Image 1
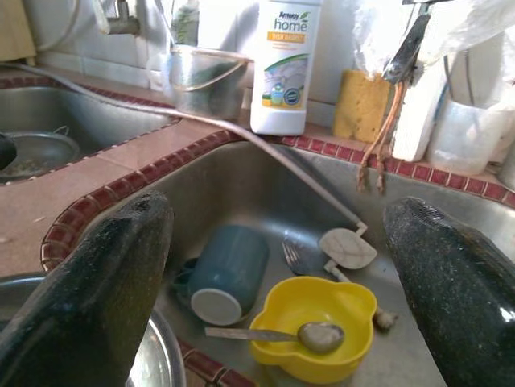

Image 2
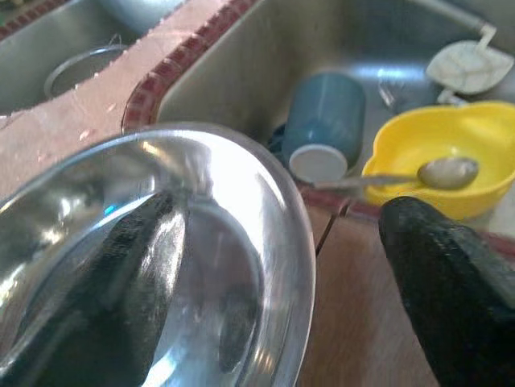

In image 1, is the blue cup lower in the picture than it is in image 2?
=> yes
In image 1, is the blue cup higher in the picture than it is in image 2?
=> no
